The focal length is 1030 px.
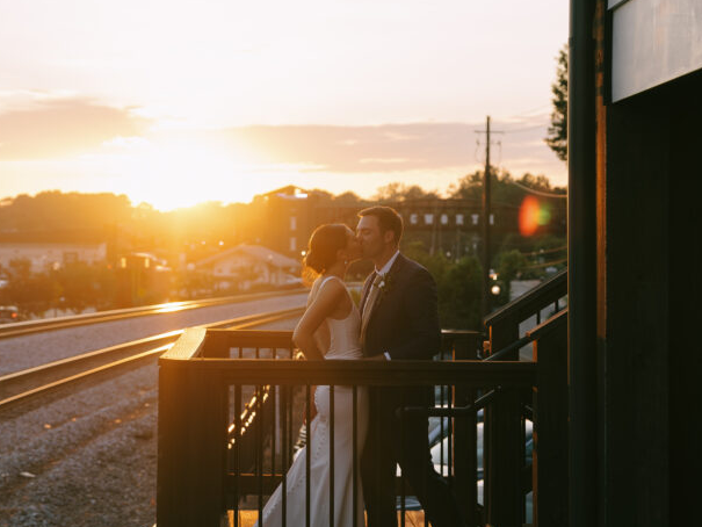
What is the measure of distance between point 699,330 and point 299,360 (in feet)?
6.46

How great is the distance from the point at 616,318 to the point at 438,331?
1.00 m

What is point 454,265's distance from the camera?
4870 cm

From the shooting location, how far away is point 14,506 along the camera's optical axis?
15.2 m

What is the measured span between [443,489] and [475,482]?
38.1 inches

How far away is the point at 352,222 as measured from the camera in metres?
57.0

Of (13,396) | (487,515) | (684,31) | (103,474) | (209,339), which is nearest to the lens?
(684,31)

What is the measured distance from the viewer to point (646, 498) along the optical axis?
487 cm

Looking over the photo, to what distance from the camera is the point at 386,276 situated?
548 centimetres

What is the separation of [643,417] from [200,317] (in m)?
43.0

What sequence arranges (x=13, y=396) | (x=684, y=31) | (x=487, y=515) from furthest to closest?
(x=13, y=396) → (x=487, y=515) → (x=684, y=31)

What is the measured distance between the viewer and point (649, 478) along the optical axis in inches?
192

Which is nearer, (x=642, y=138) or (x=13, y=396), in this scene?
(x=642, y=138)

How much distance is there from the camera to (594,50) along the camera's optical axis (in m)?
5.20

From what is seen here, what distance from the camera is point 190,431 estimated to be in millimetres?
4931

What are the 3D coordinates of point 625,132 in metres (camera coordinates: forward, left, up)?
(4.97, -1.34, 0.64)

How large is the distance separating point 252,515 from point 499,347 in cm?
194

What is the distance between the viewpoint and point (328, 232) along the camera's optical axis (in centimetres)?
537

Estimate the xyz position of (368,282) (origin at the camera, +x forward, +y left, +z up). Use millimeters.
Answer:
(5762, -98, -107)

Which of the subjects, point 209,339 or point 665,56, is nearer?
point 665,56

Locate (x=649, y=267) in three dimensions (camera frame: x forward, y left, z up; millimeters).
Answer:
(4917, -1433, -19)

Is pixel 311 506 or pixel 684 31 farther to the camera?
pixel 311 506

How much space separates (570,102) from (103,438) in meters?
16.7
